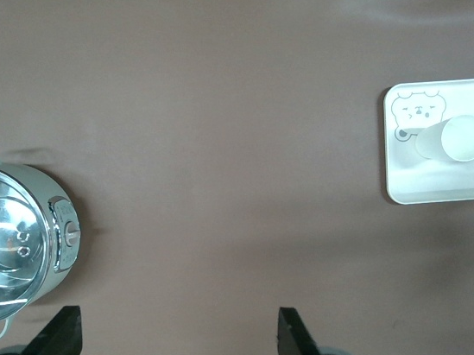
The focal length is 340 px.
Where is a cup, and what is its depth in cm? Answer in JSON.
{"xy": [457, 141], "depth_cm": 53.7}
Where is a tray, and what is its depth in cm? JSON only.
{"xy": [431, 182], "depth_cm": 62.5}
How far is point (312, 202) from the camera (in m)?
0.63
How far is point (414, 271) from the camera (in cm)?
63.6
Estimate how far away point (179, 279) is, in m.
0.63
